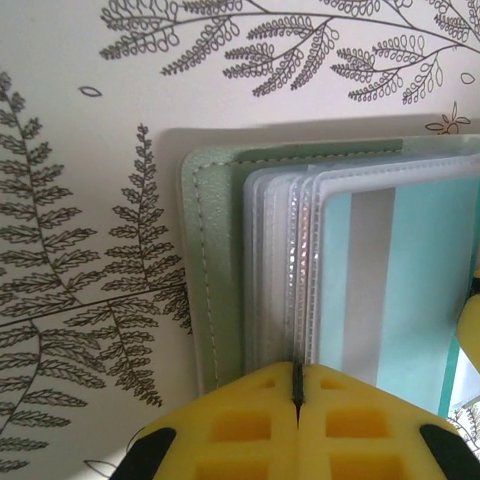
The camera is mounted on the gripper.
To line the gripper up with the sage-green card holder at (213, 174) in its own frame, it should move 1.7 centimeters to the left and 4.9 centimeters up.
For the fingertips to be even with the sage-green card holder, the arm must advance 0.9 centimeters.
